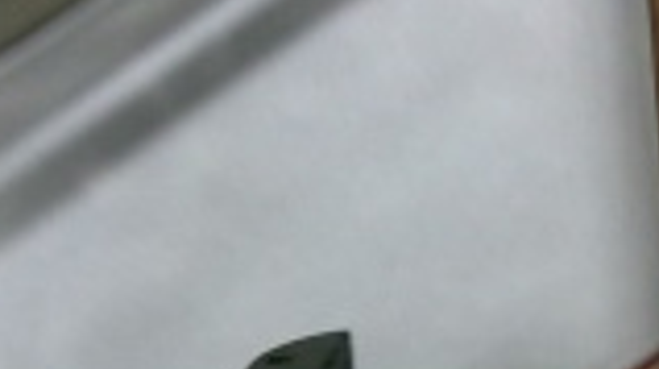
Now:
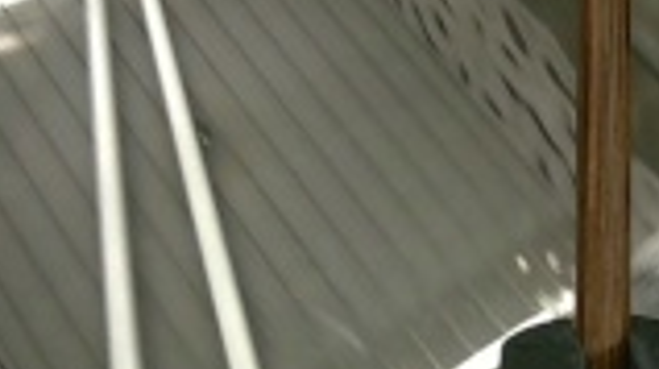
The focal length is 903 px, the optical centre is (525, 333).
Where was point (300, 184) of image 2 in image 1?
out of view
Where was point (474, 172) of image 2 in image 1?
out of view
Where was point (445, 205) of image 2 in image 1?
out of view
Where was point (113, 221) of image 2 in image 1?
out of view
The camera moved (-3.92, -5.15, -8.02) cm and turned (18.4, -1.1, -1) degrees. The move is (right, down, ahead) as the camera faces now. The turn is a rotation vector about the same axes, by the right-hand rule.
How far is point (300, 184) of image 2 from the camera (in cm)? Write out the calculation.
In image 1: out of view, so can't triangulate
Depth by eye: about 26.0 cm
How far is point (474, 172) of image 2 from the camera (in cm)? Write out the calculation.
In image 1: out of view, so can't triangulate
Depth by eye: about 26.6 cm
